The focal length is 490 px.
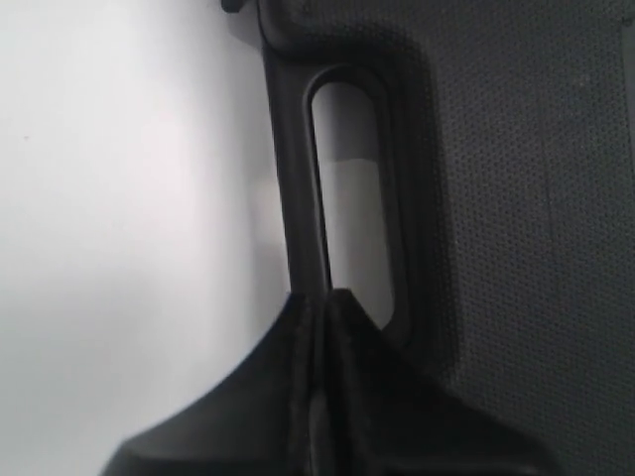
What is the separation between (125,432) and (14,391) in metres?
0.05

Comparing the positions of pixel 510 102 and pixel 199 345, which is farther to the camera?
pixel 199 345

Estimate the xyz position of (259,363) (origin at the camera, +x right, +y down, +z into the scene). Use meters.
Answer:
(-0.009, 0.025, 0.082)

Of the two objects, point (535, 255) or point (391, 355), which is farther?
point (535, 255)

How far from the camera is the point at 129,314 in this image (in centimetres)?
20.0

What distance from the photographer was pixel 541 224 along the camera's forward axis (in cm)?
14.9

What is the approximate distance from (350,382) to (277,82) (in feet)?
0.37

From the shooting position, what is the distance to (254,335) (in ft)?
0.67

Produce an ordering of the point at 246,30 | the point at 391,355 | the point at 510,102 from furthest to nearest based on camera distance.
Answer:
the point at 246,30, the point at 510,102, the point at 391,355

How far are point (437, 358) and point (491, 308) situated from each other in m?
0.02

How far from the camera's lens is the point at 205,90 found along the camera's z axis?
0.20 meters

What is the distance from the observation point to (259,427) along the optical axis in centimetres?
6.1

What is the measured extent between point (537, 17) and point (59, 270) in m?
0.19

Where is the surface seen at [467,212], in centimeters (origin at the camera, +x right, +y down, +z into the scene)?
(4.6, -0.1, 14.8)

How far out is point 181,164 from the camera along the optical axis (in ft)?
0.65

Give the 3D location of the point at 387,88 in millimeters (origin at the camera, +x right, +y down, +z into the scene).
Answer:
(23, -41, 159)

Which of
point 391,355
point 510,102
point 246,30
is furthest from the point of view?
point 246,30

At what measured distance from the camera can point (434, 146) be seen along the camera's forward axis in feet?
0.48

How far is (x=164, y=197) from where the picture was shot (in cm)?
19.9

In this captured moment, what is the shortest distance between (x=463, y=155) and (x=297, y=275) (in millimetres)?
66

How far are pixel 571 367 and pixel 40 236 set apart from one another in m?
0.20

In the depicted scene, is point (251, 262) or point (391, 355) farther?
point (251, 262)

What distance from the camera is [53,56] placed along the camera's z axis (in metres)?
0.19
